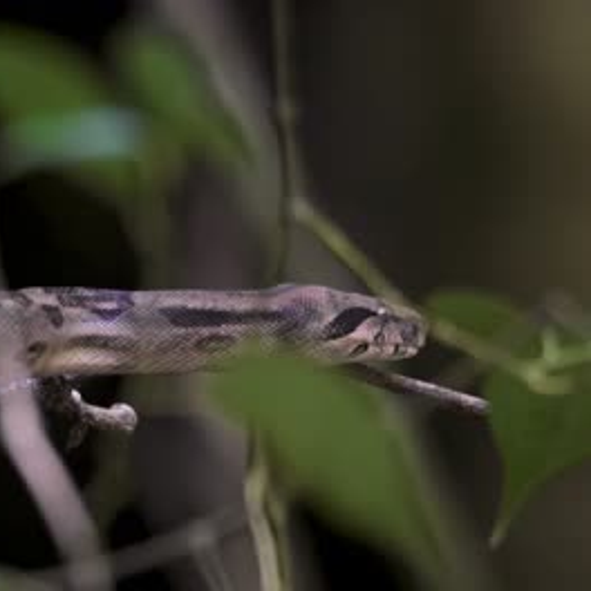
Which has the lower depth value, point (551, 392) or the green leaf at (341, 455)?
green leaf at (341, 455)
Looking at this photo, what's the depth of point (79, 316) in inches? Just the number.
48
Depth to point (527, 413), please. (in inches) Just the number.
42
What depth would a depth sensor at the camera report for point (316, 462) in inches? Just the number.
36
